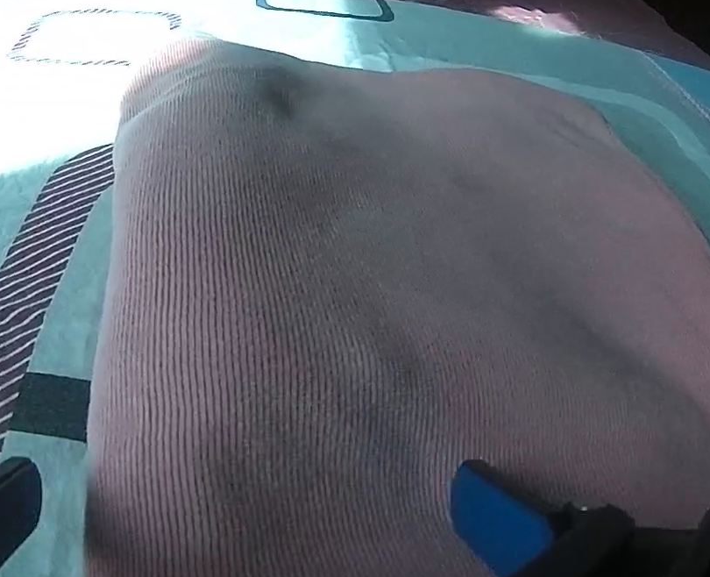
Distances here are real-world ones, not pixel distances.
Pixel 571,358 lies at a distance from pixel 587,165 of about 117mm.
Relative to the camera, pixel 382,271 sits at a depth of 183mm.
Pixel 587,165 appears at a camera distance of 264mm.
